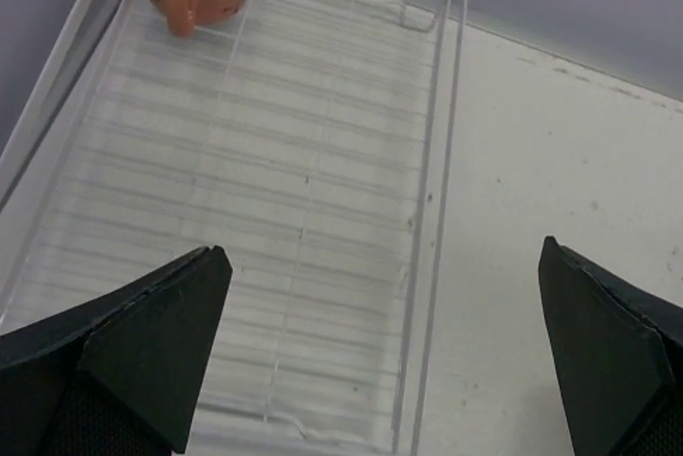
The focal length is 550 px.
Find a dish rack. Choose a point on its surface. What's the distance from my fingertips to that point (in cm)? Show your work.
Where the fingertips would meet: at (376, 288), depth ≈ 14.8 cm
Dish rack: at (281, 136), depth ≈ 46.9 cm
Forward = object depth − fingertip depth = 46.9 − 14.8 = 32.1 cm
Right of the fingertips ≈ -10.0 cm
Down from the fingertips ≈ -7.7 cm
Total distance = √(forward² + right² + down²) = √(32.1² + (-10.0)² + (-7.7)²) = 34.5 cm
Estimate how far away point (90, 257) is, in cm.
39.7
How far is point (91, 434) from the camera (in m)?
0.091
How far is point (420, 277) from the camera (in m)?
0.451
